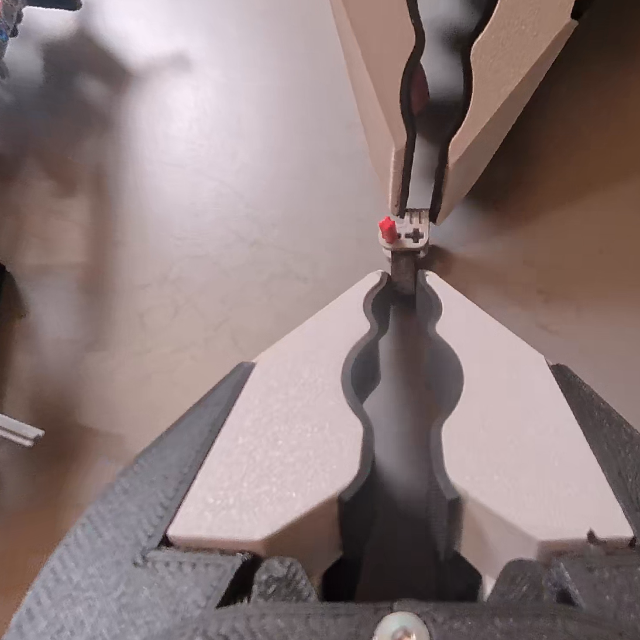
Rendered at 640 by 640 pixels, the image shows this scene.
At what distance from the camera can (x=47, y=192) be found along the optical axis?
0.631ft

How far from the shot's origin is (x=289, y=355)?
0.331 feet

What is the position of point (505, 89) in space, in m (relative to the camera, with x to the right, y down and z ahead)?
(0.050, -0.060, 0.116)

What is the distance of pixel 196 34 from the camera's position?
202mm

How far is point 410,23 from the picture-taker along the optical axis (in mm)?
116

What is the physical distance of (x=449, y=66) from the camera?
0.176 meters

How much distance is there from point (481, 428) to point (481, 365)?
0.017 metres

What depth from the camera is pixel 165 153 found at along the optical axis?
18.8 cm

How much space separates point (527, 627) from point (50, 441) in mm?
155

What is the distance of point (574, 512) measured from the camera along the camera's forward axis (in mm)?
62

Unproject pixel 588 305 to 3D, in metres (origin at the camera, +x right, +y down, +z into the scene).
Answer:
(0.090, -0.005, 0.141)

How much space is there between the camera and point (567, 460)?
0.069 meters

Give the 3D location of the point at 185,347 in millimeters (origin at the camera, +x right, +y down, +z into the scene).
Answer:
(-41, 9, 165)

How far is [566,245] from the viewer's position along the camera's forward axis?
0.148m
